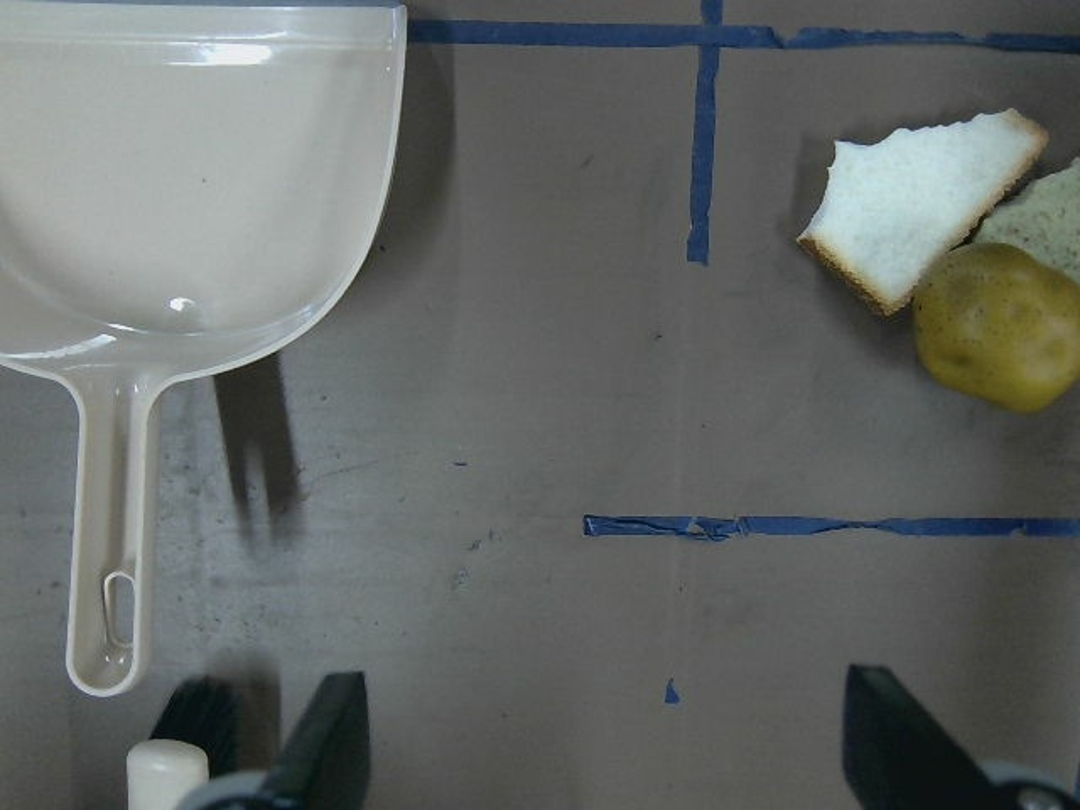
Question: Check the length of the handle at (x=110, y=611). Reply in plain English.
Answer: around 13cm

Question: I'm wondering whether the handle at (x=110, y=611) is less wide than 7cm. Yes or no?
Answer: Yes

